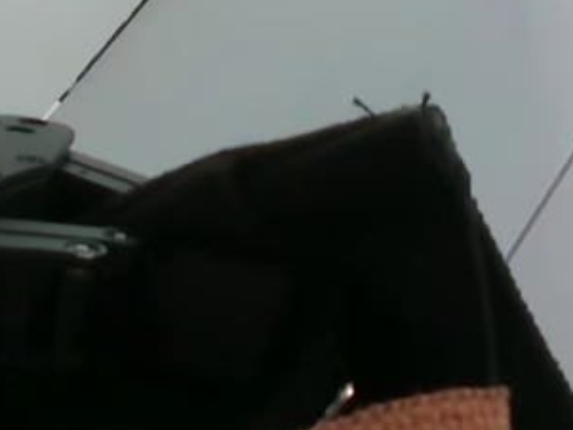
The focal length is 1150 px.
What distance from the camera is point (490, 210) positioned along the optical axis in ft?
2.323

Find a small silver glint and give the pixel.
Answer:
(337, 400)

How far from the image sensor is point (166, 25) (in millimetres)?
925

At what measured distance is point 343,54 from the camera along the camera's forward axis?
83.3 centimetres

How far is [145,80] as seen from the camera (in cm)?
89.9

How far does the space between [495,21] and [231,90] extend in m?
0.199

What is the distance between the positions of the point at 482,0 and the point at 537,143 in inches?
5.41

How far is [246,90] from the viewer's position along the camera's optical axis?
0.850 metres

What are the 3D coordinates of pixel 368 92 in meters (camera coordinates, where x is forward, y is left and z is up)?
(0.801, -0.057, 0.086)

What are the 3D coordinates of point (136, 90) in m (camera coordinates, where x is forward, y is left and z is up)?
(0.895, 0.118, 0.098)

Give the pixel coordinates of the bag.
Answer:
(372, 246)

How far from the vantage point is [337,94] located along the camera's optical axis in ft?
2.667

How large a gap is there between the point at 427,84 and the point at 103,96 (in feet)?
0.888

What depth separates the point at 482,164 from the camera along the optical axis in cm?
72.8

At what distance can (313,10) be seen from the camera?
2.853 feet
